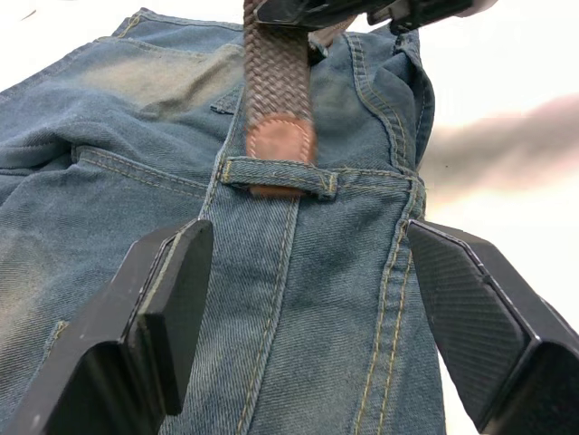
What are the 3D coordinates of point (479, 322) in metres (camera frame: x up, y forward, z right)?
(-0.020, 0.066, 0.036)

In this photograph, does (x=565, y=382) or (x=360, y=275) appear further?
(x=360, y=275)

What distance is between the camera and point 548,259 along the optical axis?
166 millimetres

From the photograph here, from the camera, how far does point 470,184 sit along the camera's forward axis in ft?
0.66

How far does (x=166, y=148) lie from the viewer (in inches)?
9.69

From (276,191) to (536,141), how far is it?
0.17 m

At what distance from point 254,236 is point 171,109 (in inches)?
6.42

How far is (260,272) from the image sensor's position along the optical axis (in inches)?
6.51

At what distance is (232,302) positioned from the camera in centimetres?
15.9

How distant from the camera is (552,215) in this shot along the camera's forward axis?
18.2 cm

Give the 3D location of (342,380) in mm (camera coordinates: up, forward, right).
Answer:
(-65, 141, 22)

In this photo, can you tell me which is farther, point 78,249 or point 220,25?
point 220,25

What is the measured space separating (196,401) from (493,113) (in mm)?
251

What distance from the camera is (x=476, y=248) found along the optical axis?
72 mm

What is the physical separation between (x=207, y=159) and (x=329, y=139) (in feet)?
0.27

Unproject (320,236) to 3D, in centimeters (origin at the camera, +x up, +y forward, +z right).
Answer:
(-0.9, 17.3, 1.6)

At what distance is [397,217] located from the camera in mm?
181

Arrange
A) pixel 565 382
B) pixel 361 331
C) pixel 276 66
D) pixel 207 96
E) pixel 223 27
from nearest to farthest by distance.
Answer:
pixel 565 382 < pixel 361 331 < pixel 276 66 < pixel 207 96 < pixel 223 27

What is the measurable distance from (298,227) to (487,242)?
10.8 cm

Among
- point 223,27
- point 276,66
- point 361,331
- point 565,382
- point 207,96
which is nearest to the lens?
point 565,382

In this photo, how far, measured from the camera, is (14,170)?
253mm

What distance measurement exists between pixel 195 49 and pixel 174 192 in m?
0.21

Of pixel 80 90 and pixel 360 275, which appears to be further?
pixel 80 90
